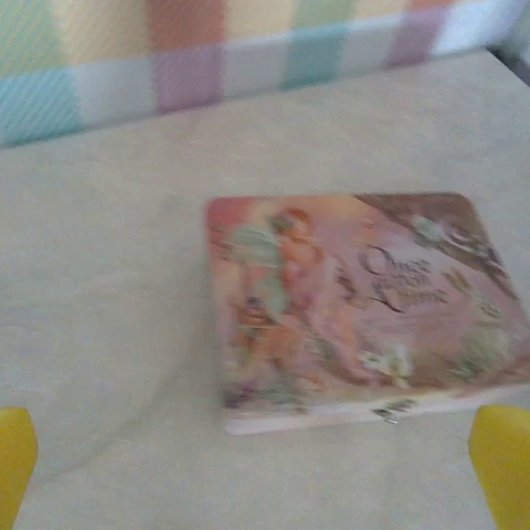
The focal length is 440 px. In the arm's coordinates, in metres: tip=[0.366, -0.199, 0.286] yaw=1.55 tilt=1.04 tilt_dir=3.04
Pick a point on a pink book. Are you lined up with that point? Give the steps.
Pink book: pixel (367, 306)
Spot straight below the gripper: (204, 515)
Error right in the picture ~ 0.112 m
Error up in the picture ~ 0.131 m
Picture right, in the arm's axes = (cos(yaw), sin(yaw)) = (cos(1.55), sin(1.55)) = (0.021, 1.000)
Picture up, in the arm's axes = (-sin(yaw), cos(yaw)) = (-1.000, 0.021)
Move = error right * picture right + error up * picture up = 0.112 * (0.021, 1.000) + 0.131 * (-1.000, 0.021) = (-0.129, 0.115) m
New position = tip + move = (0.366, -0.199) + (-0.129, 0.115) = (0.237, -0.084) m
Length of the move = sqrt((-0.129)**2 + 0.115**2) = 0.173 m
Lined up (within 0.02 m)? 0.173 >= 0.02, so no
